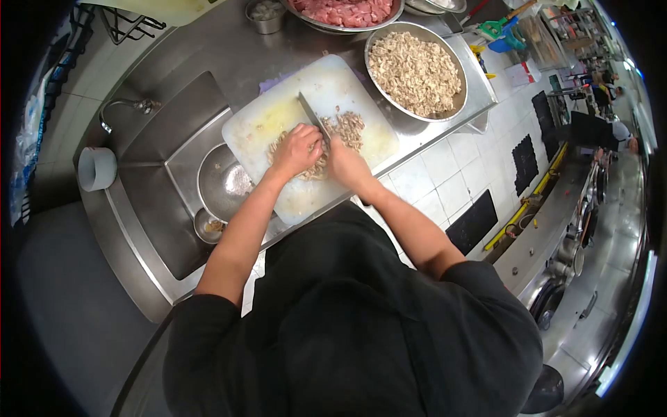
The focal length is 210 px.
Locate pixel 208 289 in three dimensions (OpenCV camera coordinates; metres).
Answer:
(-0.197, 0.135, 0.265)

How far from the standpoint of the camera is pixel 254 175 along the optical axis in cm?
52.2

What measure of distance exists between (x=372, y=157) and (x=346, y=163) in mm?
140

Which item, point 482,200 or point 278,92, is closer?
point 278,92

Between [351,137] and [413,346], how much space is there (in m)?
0.485

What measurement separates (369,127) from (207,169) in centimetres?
66.0

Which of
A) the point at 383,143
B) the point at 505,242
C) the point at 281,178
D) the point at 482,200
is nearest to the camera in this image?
the point at 281,178

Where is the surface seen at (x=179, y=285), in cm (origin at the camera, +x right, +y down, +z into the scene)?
(-55.2, 29.5, 55.5)

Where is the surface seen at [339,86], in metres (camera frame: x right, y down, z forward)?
(0.008, -0.309, 0.519)

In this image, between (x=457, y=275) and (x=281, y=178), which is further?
(x=281, y=178)

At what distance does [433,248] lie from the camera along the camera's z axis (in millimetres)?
362

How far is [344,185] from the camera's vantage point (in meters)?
0.456

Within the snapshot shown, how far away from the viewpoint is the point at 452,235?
161.3 cm

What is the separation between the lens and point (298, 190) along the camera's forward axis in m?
0.550

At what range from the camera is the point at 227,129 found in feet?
1.608

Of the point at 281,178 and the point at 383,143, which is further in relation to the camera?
the point at 383,143

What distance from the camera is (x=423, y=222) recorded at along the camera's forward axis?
0.389 metres

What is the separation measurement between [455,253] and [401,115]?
43.4 centimetres

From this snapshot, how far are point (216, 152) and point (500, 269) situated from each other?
1.809 metres

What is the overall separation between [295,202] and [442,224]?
1444 millimetres

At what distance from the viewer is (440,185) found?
1.524 m

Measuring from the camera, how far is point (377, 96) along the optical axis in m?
0.567

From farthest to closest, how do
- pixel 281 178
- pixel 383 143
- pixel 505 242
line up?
pixel 505 242
pixel 383 143
pixel 281 178
